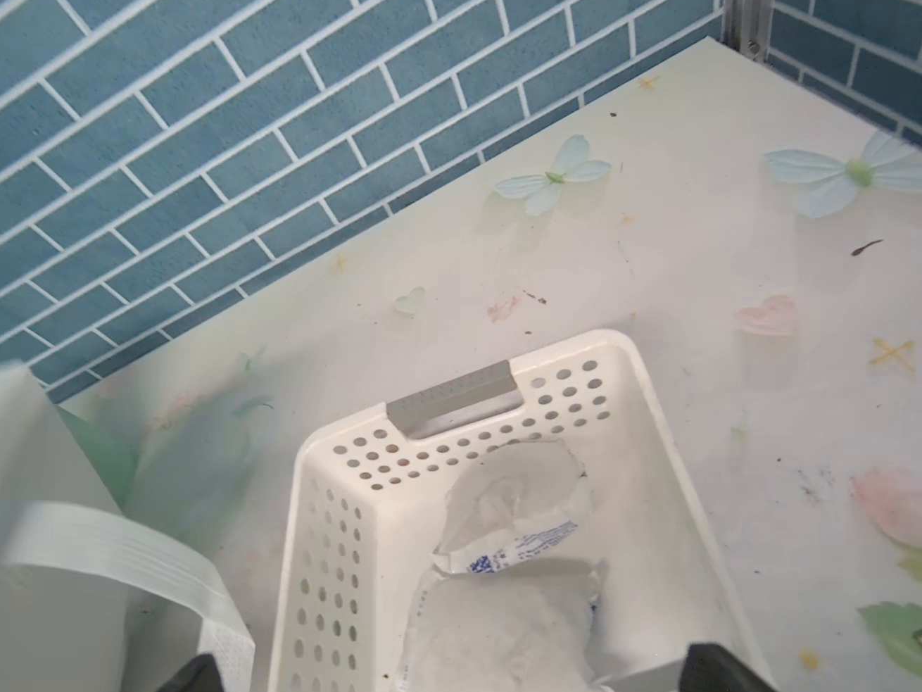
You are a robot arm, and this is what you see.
What forward advance puts the fingertips level with the basket at 379,464, in inches? Number only.
8.4
Where is the basket at 379,464 left-right relative to the gripper fingers, and how far, in inches? Number only. Count right as positive.
-1.9
